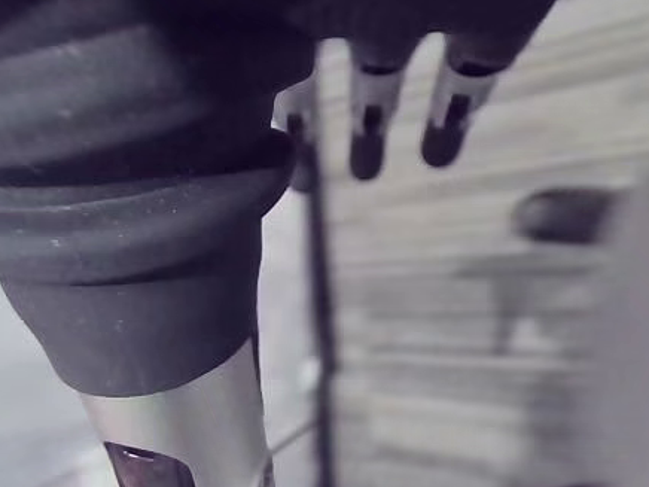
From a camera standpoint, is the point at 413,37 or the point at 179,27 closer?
the point at 179,27

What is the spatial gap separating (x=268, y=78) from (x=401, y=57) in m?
0.05

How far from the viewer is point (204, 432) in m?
0.08

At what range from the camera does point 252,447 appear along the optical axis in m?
0.09

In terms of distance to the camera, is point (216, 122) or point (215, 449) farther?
point (215, 449)

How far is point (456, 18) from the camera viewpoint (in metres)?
0.08

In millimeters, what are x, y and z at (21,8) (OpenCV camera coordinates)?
(-27, -21, 40)

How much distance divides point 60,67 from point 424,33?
6.6cm

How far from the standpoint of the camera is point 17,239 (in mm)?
53

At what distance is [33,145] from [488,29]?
0.09m

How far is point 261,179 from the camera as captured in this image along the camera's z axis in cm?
6.1

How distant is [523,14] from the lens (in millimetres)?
87

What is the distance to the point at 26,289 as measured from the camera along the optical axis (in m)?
0.06

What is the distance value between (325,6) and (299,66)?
0.01 metres

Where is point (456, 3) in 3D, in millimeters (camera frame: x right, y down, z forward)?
(23, -42, 78)

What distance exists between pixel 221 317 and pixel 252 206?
1.9cm

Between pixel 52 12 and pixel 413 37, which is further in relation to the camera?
pixel 413 37

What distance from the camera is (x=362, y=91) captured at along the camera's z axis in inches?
5.41

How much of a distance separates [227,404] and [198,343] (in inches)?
0.59

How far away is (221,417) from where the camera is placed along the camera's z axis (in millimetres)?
79

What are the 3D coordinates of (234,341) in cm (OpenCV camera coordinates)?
(-1.5, 1.6, 7.5)
